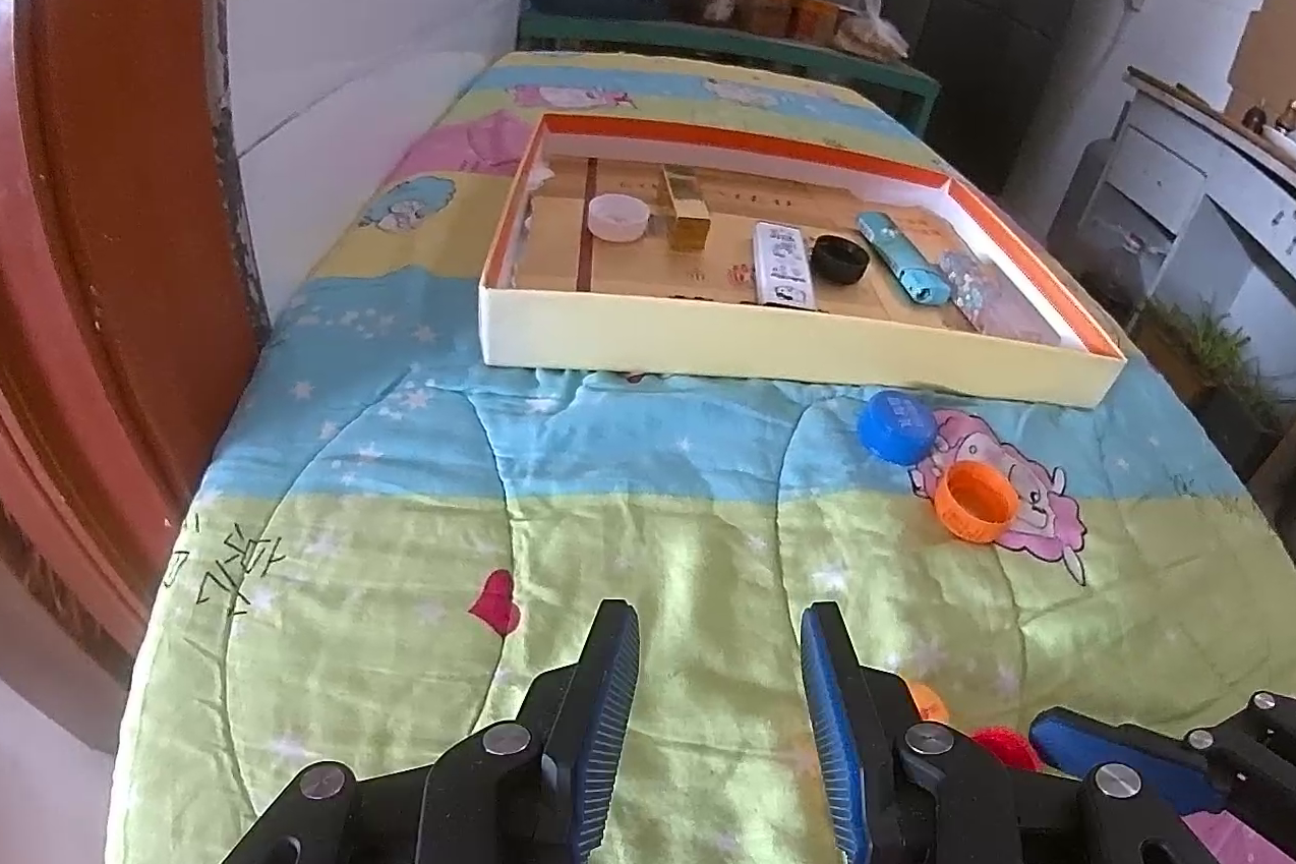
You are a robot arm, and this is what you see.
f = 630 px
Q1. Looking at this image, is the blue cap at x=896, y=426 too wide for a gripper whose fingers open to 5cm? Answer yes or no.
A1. No

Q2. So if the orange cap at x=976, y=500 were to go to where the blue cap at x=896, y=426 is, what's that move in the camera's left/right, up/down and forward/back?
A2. 3.0cm to the left / 2.7cm up / 0.5cm forward

